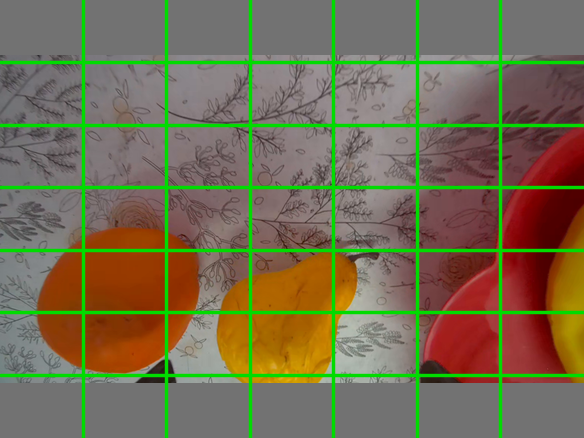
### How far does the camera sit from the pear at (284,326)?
The pear at (284,326) sits about 0.124 metres away.

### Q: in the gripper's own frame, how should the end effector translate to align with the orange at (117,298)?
0.089 metres left and 0.004 metres up.

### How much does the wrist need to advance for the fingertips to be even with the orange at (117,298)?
I'd say 0.030 metres.

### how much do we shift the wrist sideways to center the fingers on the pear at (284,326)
0.009 metres left, more or less.

